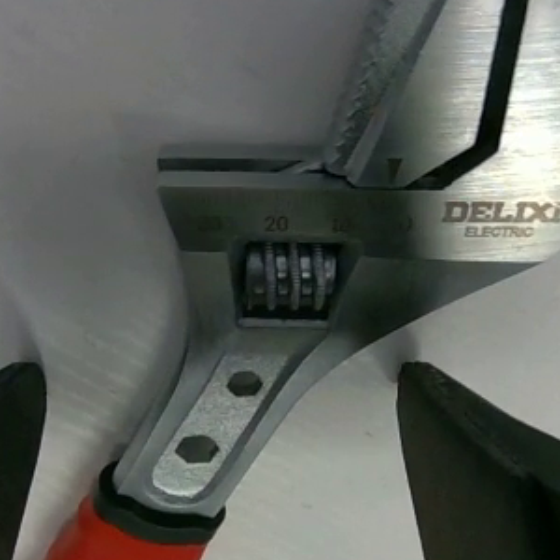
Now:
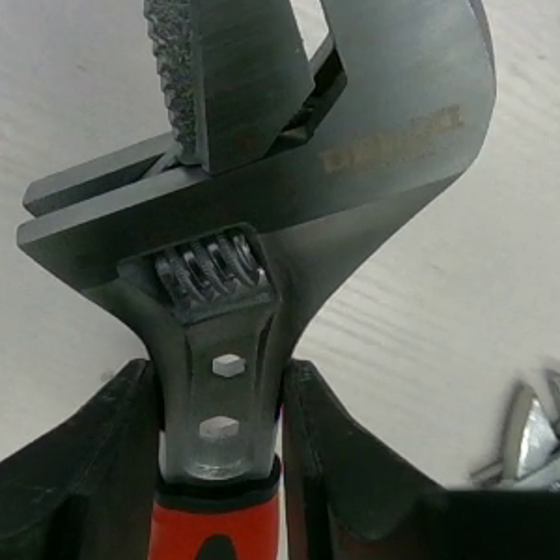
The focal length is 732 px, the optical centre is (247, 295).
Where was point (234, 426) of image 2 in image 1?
moved
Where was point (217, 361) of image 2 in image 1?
moved
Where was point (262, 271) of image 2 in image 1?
moved
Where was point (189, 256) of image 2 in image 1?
moved
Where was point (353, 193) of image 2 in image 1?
moved
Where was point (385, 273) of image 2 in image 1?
out of view
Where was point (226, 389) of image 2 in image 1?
moved
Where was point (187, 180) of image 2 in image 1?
moved
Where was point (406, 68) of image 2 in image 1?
moved
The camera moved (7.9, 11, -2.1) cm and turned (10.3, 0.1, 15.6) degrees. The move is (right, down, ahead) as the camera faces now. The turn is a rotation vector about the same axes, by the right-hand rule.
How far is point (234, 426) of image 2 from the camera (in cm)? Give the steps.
Same point in image 1: it moved, so can't triangulate
Depth ≈ 13.1 cm
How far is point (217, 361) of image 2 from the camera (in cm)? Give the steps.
Same point in image 1: it moved, so can't triangulate
Depth ≈ 12.1 cm
